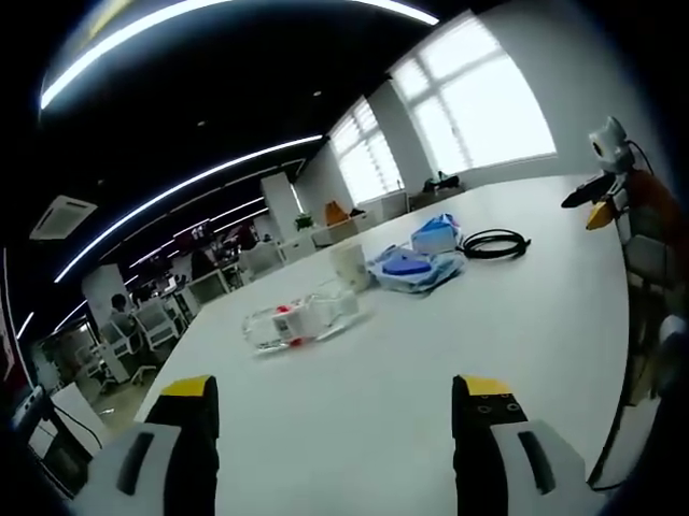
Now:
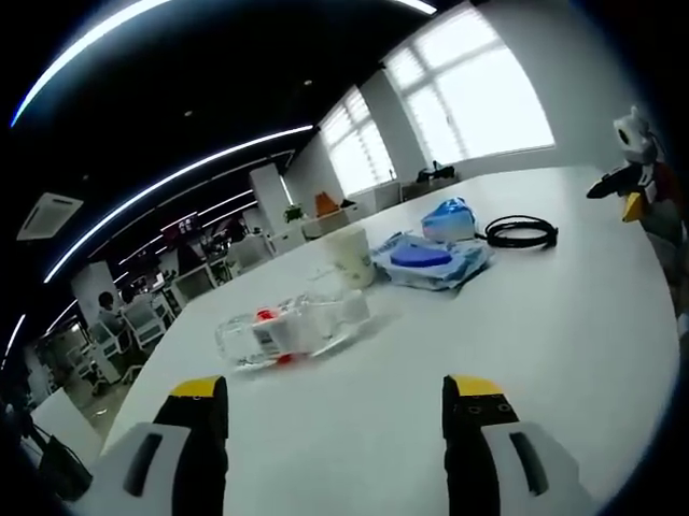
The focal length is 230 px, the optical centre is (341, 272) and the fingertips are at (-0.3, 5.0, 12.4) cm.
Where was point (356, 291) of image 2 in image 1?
[349, 292]
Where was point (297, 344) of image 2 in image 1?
[306, 331]
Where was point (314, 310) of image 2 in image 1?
[319, 305]
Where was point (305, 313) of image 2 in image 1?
[312, 307]
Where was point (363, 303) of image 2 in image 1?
[355, 302]
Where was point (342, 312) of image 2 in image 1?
[339, 307]
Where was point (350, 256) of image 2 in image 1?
[348, 266]
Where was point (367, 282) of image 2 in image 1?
[362, 286]
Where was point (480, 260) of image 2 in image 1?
[450, 269]
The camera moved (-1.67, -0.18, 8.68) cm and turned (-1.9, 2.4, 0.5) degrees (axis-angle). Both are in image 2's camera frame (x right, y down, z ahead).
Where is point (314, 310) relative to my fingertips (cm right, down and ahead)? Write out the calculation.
Match in image 1: (319, 305)
Lens distortion: small
Without the rotation = (319, 305) rotated by (1.9, -2.4, -0.5) degrees = (310, 298)
Disparity in y = 298 - 310 = -12 px
Pixels from centre = 298 - 272 = 26 px
Depth = (focal length * move down - pixels from centre * move ahead) / disparity = (230 * (-0.18) - 26 * 8.68) / (-12) = (-41.4 - 225.68) / (-12) = -267.08 / (-12) = 22.3 cm
Right of the camera = (x - centre x) * depth / focal length = (314 - 341) * 22.3 / 230 = -2.6 cm
Down from the camera = (y - centre y) * depth / focal length = (310 - 272) * 22.3 / 230 = 3.7 cm
Offset = (right, down, depth) - fingertips = (-2.6, 3.7, 22.3) - (-0.3, 5.0, 12.4) = (-2.3, -1.3, 9.9) cm
Between the fingers? no
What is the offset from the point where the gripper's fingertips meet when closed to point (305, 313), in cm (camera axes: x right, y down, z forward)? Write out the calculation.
Match in image 1: (312, 307)
Lens distortion: small
Without the rotation = (312, 307) rotated by (1.9, -2.4, -0.5) degrees = (303, 300)
Disparity in y = 300 - 313 = -13 px
Pixels from centre = 300 - 272 = 28 px
Depth = (focal length * move down - pixels from centre * move ahead) / disparity = (230 * (-0.18) - 28 * 8.68) / (-13) = (-41.4 - 243.04) / (-13) = -284.44 / (-13) = 21.9 cm
Right of the camera = (x - centre x) * depth / focal length = (305 - 341) * 21.9 / 230 = -3.4 cm
Down from the camera = (y - centre y) * depth / focal length = (313 - 272) * 21.9 / 230 = 3.9 cm
Offset = (right, down, depth) - fingertips = (-3.4, 3.9, 21.9) - (-0.3, 5.0, 12.4) = (-3.1, -1.1, 9.5) cm
Between the fingers? no
